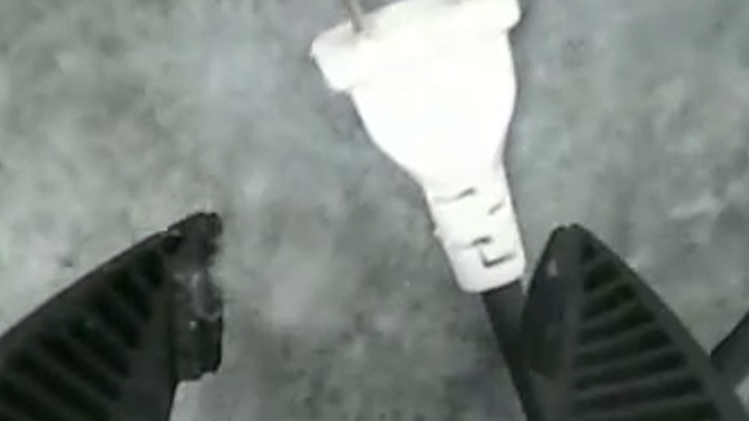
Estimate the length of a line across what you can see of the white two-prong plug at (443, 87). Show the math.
Actual size ≈ 2.1 cm
Edges: (369, 137), (511, 43)
Size in the image = √((511 − 369)² + (137 − 43)²) = 170 px
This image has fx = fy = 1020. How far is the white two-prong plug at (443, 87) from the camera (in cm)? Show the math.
Distance = focal length × actual size / size in the image = 1020 × 2.1 / 170 = 12.6 cm
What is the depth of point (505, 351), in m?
0.139
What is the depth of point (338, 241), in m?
0.133
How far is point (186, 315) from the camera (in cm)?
11.5
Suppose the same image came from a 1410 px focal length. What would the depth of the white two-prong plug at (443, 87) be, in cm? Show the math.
Distance = focal length × actual size / size in the image = 1410 × 2.1 / 170 = 17.4 cm
